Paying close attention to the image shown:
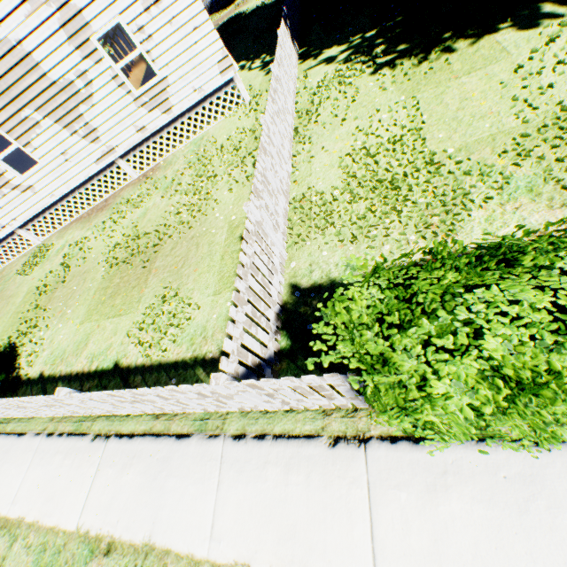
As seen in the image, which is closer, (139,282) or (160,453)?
(160,453)

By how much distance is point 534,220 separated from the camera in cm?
354

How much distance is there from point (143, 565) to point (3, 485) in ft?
12.0

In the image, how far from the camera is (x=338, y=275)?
437 cm

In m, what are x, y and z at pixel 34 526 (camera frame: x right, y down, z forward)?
(-3.67, 3.59, 4.19)

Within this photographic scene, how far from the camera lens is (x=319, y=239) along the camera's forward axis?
4.95 meters

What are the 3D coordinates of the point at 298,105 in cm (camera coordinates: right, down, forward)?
(42, -506, 808)

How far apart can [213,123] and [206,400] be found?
10.1 metres

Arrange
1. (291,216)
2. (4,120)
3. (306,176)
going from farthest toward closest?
1. (4,120)
2. (306,176)
3. (291,216)

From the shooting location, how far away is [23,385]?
6.47 meters

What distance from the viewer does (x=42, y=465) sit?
479 cm

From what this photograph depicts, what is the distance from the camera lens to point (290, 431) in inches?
132

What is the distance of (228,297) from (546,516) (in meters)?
4.53

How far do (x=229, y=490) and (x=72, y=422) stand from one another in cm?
355

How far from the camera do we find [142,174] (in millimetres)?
10664

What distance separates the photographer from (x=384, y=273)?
7.13 ft

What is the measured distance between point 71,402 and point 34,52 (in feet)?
31.2

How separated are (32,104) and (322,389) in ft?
38.0

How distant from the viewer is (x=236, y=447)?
11.6ft

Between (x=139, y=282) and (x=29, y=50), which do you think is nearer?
(x=139, y=282)

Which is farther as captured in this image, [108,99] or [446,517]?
[108,99]

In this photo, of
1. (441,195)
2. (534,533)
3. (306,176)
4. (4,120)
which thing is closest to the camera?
(534,533)

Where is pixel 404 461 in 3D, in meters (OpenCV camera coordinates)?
(1.18, 1.73, 2.76)
